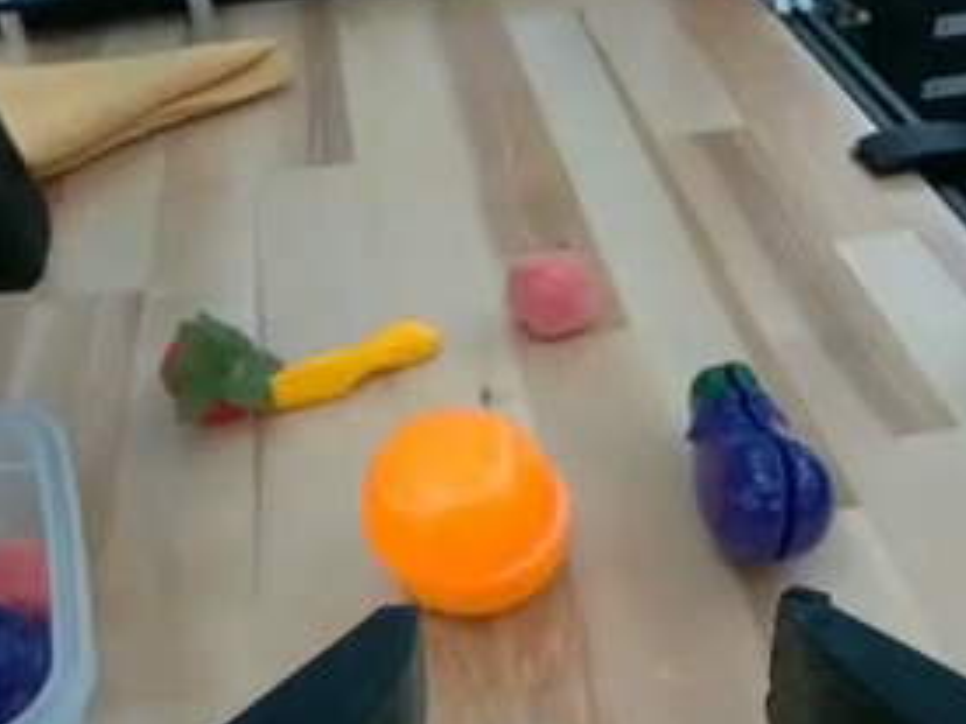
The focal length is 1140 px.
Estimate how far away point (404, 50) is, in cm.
60.0
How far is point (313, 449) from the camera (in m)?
0.366
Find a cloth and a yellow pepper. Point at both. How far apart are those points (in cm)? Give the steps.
Cloth: at (89, 106), depth ≈ 51.6 cm
Yellow pepper: at (320, 375), depth ≈ 38.0 cm
Difference in the image plane ≈ 18.3 cm
Depth difference = 51.6 − 38.0 = 13.6 cm
Total distance = √(difference in the image plane² + depth difference²) = √(18.3² + 13.6²) = 22.8 cm
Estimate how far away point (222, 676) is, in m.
0.302
